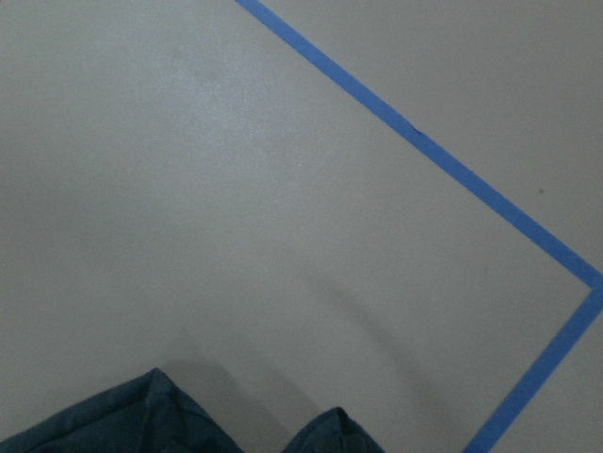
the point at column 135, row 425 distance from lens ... 22.4 cm
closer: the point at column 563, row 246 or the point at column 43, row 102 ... the point at column 563, row 246
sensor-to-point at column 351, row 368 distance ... 22.8 cm
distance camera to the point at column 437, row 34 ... 26.3 cm
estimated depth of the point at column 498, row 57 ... 25.8 cm
